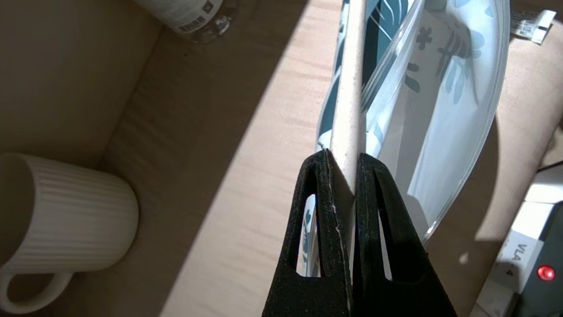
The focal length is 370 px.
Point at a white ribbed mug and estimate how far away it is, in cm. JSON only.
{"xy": [46, 223], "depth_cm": 26.1}
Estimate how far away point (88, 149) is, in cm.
36.3
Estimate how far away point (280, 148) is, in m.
0.300
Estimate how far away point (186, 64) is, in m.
0.356
